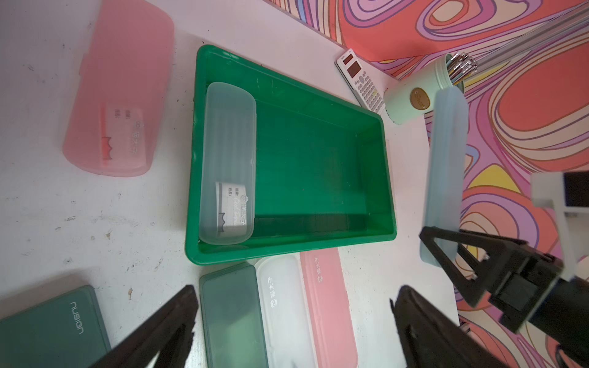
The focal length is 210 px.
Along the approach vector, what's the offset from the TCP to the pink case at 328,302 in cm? Around 16 cm forward.
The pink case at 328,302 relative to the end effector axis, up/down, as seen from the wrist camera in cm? Just 24 cm down.
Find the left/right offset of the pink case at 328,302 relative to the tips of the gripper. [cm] It's 6 cm right.
